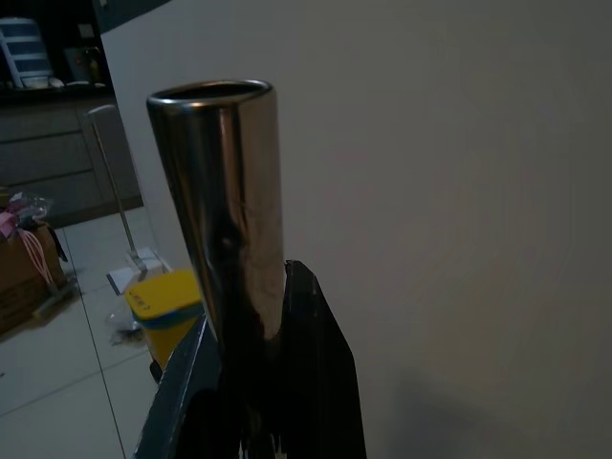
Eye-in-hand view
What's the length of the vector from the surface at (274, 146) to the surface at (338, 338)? 3.9 centimetres
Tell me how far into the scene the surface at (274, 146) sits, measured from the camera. 7.1 centimetres
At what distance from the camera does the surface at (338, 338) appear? 7.7 centimetres
